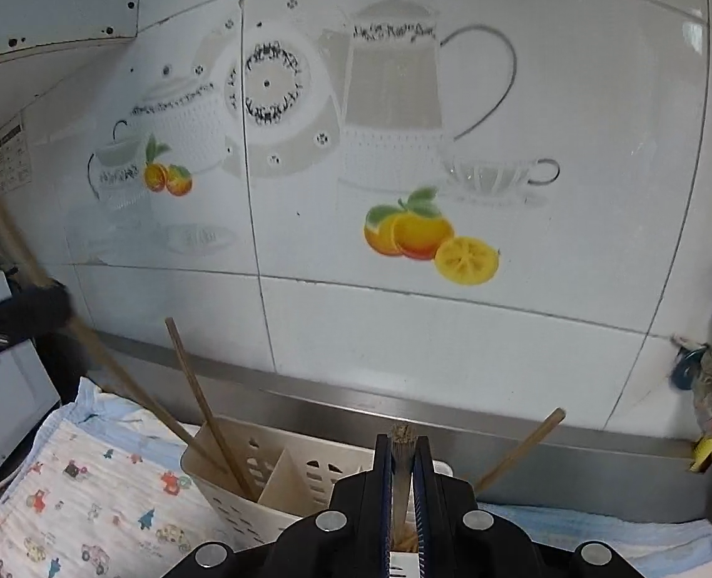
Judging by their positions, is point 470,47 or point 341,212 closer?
point 470,47

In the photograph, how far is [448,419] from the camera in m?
0.323

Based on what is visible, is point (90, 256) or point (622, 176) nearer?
point (622, 176)

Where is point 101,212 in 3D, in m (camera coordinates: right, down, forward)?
(-0.298, -0.100, 0.373)

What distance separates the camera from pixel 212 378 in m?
0.386

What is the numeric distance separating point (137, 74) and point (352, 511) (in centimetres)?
39.2

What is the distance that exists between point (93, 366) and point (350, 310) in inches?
17.58

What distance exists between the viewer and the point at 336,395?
35.8 cm

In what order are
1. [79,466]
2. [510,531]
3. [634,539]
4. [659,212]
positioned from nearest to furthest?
[510,531] → [659,212] → [634,539] → [79,466]

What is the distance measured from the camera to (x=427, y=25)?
8.12 inches

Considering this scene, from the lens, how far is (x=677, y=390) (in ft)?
0.796

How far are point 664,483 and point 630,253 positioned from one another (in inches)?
9.91

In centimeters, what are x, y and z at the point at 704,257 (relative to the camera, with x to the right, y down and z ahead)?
(25.1, -3.7, 19.6)

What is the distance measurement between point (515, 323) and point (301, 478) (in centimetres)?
21.6

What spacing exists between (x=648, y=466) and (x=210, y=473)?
0.401 meters

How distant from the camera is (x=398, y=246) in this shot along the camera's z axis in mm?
284

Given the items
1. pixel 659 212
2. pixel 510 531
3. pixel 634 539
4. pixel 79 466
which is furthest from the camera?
pixel 79 466

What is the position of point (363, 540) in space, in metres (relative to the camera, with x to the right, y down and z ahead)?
(0.001, 0.051, 0.067)

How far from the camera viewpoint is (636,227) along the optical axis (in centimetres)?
21.2

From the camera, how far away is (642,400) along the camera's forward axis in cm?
26.1

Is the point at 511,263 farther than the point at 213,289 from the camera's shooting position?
No

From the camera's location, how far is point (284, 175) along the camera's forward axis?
0.288m

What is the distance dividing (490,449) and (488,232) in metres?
0.194
